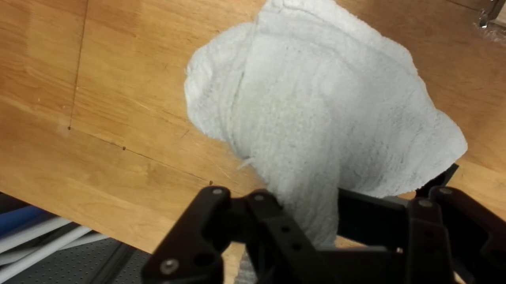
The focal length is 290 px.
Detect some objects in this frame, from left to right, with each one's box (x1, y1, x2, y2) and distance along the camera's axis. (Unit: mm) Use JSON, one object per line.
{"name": "white plastic tube", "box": [0, 226, 91, 283], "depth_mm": 773}
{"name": "white plastic tube", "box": [0, 233, 108, 266], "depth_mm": 776}
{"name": "white plastic tube", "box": [0, 217, 70, 254], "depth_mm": 703}
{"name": "blue tube", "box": [0, 206, 45, 237], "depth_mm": 997}

